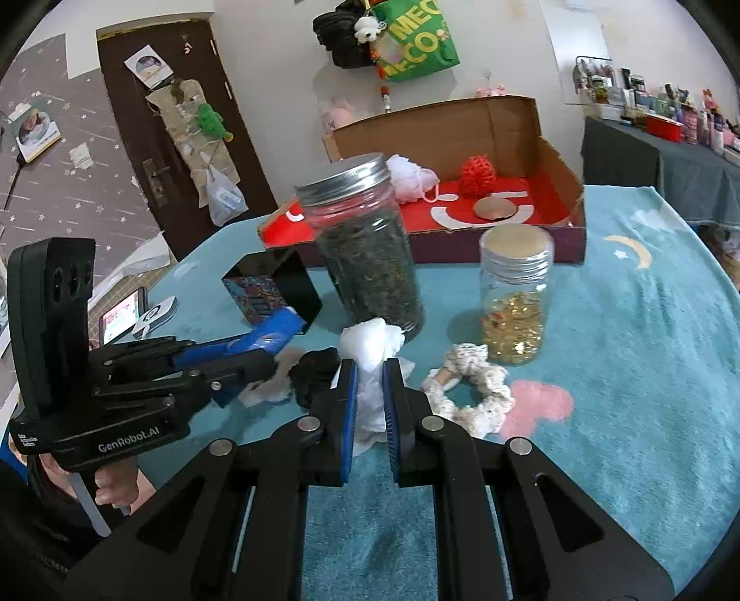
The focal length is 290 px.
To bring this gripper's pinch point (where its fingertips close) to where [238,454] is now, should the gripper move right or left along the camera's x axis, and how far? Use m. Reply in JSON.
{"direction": "left", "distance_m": 0.038}

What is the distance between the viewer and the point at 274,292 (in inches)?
8.77

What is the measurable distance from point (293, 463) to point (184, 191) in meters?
1.566

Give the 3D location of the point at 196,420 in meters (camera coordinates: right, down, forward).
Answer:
(-0.145, 0.107, 0.193)

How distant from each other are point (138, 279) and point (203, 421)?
1.173 metres

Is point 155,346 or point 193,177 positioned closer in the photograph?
point 155,346

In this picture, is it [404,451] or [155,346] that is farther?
[155,346]

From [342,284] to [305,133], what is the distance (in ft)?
5.100

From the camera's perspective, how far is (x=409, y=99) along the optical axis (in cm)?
108.7

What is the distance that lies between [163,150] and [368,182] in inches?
59.22

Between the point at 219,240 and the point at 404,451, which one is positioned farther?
the point at 219,240

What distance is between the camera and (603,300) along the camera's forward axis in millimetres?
167

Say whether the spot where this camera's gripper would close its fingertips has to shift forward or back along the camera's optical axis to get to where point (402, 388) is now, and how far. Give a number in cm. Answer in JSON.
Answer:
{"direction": "back", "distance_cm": 3.3}

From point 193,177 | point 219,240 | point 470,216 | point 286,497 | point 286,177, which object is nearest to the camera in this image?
point 286,497

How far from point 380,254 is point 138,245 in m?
1.306

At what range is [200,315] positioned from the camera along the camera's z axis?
34.0cm

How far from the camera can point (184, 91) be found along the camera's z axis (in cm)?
101.3

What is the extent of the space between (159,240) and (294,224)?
1.090 metres

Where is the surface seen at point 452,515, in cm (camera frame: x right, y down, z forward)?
(1.8, 4.6, 4.5)

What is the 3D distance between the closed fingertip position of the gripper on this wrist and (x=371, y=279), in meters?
0.063

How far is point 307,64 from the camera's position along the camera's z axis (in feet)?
3.622

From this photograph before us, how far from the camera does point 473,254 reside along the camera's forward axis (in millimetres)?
248

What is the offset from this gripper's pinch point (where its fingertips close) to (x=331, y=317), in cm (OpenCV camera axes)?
(-3.3, -1.6, 12.6)

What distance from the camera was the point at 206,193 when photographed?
1263 mm

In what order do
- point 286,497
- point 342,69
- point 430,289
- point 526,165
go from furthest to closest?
point 342,69 → point 526,165 → point 430,289 → point 286,497

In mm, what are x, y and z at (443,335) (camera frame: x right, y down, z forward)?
(55, 29, 200)

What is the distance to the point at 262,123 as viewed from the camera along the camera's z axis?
1433 millimetres
